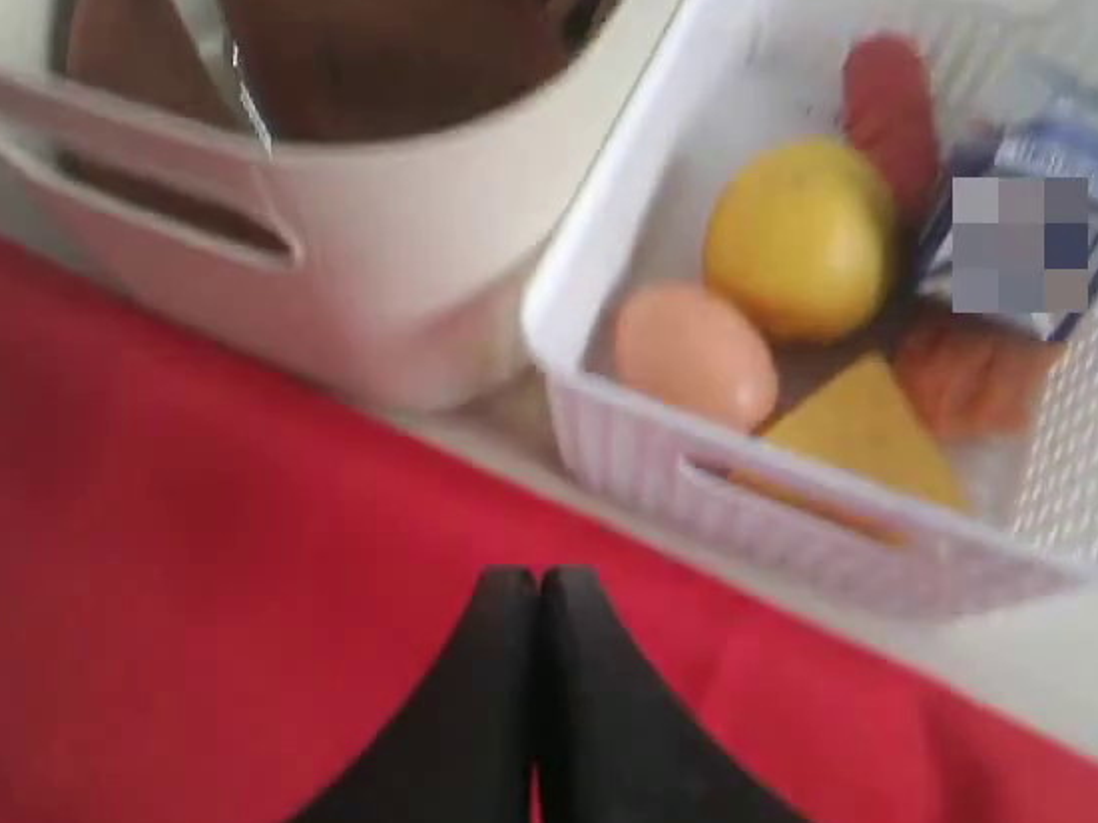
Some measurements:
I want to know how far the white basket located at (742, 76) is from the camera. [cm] About 36.7 centimeters.
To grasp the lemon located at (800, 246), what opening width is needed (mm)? About 51 millimeters.
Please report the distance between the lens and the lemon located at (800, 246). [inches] About 10.7 inches.
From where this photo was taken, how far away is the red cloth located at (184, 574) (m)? About 0.269 meters.
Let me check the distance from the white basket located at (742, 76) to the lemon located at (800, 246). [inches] About 4.8 inches.
